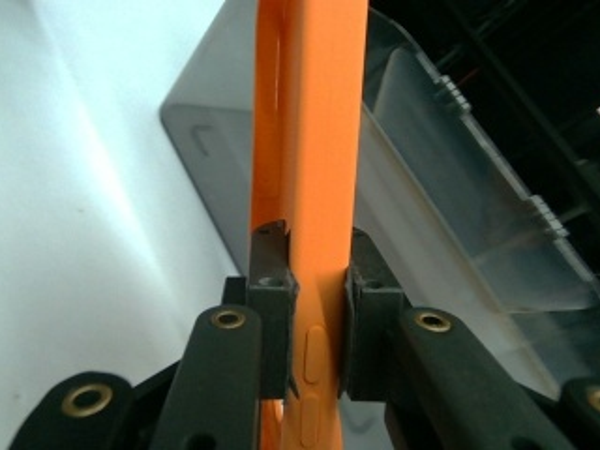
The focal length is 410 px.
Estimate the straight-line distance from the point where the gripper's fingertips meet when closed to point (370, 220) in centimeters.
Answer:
22.3

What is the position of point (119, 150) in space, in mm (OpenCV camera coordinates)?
(-88, -36, 190)

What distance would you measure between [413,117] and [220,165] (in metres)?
0.18

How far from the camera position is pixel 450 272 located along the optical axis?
0.38 metres

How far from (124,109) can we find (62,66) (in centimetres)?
3.5

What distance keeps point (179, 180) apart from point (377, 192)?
0.672ft

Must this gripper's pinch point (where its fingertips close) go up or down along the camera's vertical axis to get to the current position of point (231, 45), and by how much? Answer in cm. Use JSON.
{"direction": "up", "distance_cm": 8.7}

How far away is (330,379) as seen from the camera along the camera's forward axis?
82 mm

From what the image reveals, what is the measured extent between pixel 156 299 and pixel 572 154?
1.10 metres

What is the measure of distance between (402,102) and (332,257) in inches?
11.66

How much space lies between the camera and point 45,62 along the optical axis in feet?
0.62

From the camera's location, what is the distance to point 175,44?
0.28m

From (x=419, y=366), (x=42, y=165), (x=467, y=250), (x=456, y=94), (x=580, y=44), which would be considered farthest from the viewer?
(x=580, y=44)

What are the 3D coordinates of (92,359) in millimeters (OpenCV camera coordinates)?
(-71, 46, 135)

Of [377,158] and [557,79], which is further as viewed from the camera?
[557,79]

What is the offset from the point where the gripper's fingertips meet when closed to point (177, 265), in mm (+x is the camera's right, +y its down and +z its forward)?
(-54, 12, 66)

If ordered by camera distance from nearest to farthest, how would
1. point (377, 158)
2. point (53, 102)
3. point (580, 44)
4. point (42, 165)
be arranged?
point (42, 165) < point (53, 102) < point (377, 158) < point (580, 44)

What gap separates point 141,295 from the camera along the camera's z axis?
0.16m

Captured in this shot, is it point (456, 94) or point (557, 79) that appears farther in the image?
point (557, 79)

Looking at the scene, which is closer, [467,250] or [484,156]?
[484,156]

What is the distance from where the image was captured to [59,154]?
6.58 inches

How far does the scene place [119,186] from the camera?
7.08 inches

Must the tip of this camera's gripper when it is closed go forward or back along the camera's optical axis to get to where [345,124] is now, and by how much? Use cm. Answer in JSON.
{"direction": "back", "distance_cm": 3.7}

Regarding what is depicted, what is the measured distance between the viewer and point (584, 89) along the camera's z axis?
1.33m

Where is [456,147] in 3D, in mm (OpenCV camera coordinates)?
(114, -57, 309)

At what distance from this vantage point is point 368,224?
0.32 m

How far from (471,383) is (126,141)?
189mm
